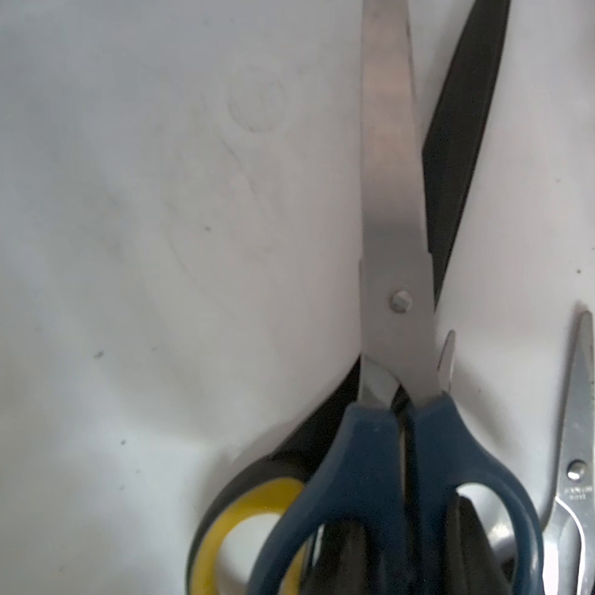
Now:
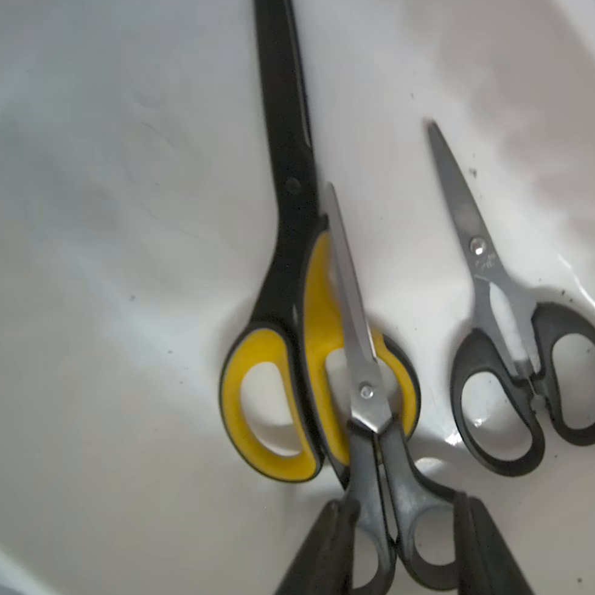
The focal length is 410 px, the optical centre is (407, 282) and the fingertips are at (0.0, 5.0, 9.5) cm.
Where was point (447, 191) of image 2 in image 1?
[564, 393]
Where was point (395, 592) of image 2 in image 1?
out of view
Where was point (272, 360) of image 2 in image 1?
[280, 513]
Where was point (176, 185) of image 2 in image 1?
[233, 237]
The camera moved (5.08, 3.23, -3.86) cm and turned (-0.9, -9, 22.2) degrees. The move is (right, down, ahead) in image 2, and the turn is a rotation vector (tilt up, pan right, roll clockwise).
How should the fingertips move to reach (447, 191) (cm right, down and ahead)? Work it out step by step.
In image 1: (564, 393)
Lens distortion: small
Corrected for the turn = (564, 393) rotated by (0.9, 9, -22.2) degrees = (674, 309)
Shift in x = 674 − 447 = 227 px
Pixels from centre = 674 − 407 = 267 px
Depth = (focal length × move right − pixels from centre × move ahead) / shift = (410 × 5.08 − 267 × (-3.86)) / 227 = (2082.8 − (-1030.62)) / 227 = 3113.42 / 227 = 13.7 cm
Right of the camera ≈ 1.3 cm
Down from the camera ≈ -2.8 cm
Offset = (right, down, depth) − fingertips = (1.3, -2.8, 13.7) − (0.0, 5.0, 9.5) = (1.3, -7.8, 4.2) cm
Would closing now pinch that exact spot? no
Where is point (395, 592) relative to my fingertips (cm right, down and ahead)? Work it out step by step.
In image 1: out of view, so can't triangulate
Estimated depth ≈ 14.7 cm
Right of the camera ≈ -0.4 cm
Down from the camera ≈ 10.4 cm
Offset = (right, down, depth) − fingertips = (-0.4, 10.4, 14.7) − (0.0, 5.0, 9.5) = (-0.4, 5.4, 5.2) cm
Would closing now pinch that exact spot? no
